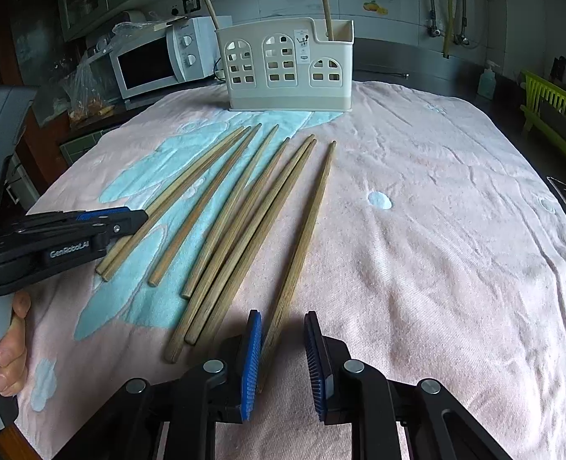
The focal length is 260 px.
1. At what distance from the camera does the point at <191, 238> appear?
17.8 cm
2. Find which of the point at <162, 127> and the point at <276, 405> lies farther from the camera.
The point at <162, 127>
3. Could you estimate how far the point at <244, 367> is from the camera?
7.6 cm
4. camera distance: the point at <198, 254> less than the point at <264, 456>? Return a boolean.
False
